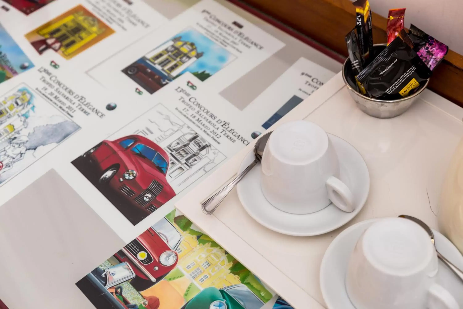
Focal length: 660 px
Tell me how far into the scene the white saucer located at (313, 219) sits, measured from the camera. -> 72.9 centimeters.
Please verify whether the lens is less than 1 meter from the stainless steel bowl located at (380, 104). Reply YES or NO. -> YES.
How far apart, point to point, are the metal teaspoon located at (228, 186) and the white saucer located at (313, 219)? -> 10.2 centimeters.
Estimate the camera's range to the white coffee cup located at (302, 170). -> 68.5 centimeters.
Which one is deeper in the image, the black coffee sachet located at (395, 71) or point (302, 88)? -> Point (302, 88).
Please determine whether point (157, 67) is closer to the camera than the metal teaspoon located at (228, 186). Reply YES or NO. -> NO.
